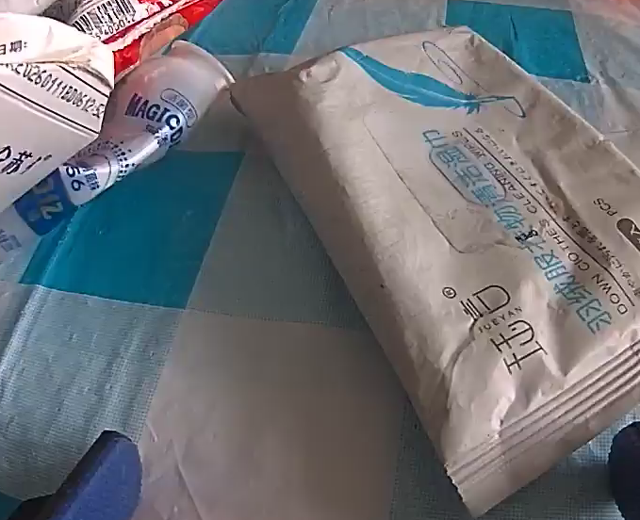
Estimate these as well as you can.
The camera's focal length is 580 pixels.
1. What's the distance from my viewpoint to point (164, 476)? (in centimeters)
About 11.4 centimeters.
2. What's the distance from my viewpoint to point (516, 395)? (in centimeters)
About 10.5 centimeters.
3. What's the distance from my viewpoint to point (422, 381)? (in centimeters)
About 10.8 centimeters.
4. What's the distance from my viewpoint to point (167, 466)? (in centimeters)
About 11.5 centimeters.
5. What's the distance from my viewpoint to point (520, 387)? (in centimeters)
About 10.6 centimeters.
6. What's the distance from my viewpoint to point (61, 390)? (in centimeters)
About 12.8 centimeters.
